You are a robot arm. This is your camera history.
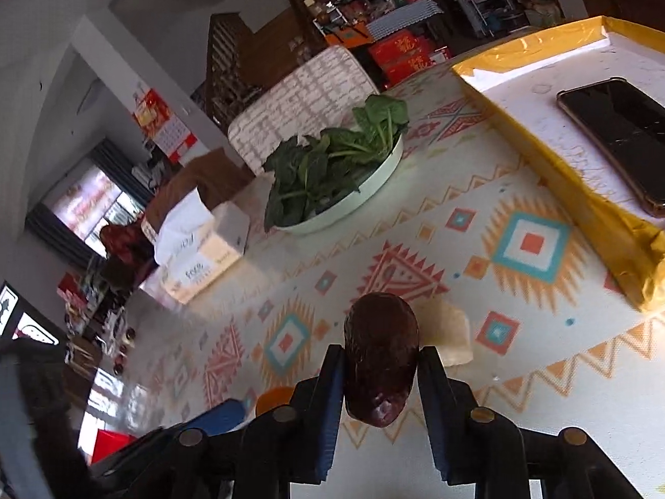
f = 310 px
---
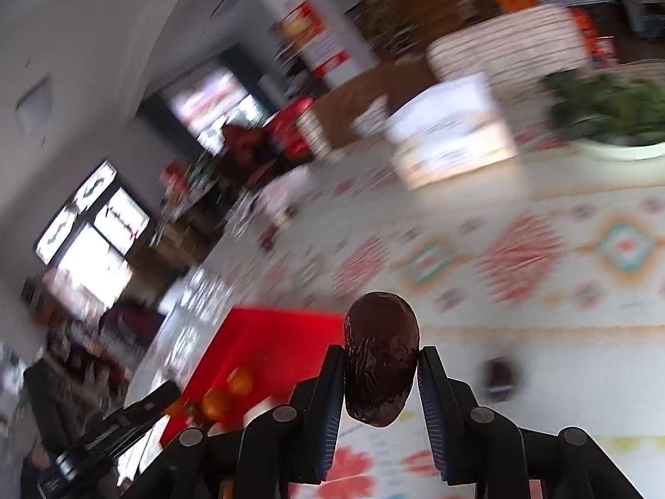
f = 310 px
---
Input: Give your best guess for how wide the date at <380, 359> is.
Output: 2.6cm
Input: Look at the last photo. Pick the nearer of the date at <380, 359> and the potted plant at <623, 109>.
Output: the date
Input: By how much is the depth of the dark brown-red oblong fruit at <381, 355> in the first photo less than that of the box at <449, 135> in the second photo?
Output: 23.0cm
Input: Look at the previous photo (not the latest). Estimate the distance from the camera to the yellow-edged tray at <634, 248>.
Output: 9.1cm
